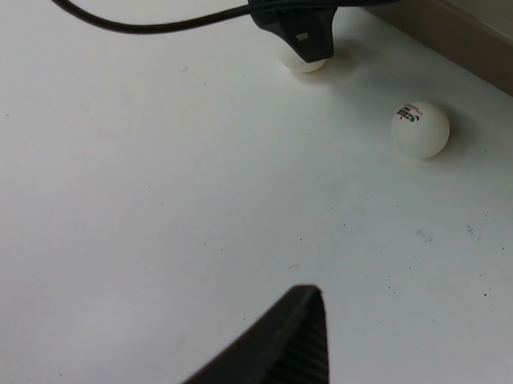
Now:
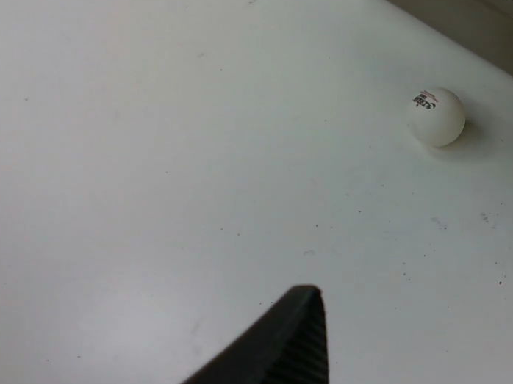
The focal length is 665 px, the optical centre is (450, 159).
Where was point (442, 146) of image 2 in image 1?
[426, 158]
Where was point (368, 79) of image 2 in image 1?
[353, 92]
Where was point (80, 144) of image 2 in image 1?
[63, 159]
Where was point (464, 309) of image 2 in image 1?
[449, 321]
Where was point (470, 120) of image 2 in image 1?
[454, 132]
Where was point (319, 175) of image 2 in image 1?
[304, 188]
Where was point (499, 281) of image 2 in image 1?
[484, 293]
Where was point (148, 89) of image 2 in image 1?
[132, 104]
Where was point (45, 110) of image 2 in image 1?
[27, 126]
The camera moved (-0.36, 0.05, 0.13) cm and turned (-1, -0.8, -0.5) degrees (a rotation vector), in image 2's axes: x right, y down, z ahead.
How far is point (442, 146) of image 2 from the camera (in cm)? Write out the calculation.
In image 1: (426, 158)
Lens distortion: small
With the camera's turn undone = (426, 158) rotated by (1, 0.8, 0.5) degrees = (435, 146)
Disparity in x = 435 − 442 = -7 px, too small to triangulate
Depth by eye ≈ 46.2 cm
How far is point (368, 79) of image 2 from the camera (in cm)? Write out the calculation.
In image 1: (353, 92)
Lens distortion: small
With the camera's turn undone = (353, 92) rotated by (1, 0.8, 0.5) degrees = (363, 80)
Disparity in x = 363 − 368 = -5 px, too small to triangulate
Depth by eye ≈ 50.0 cm
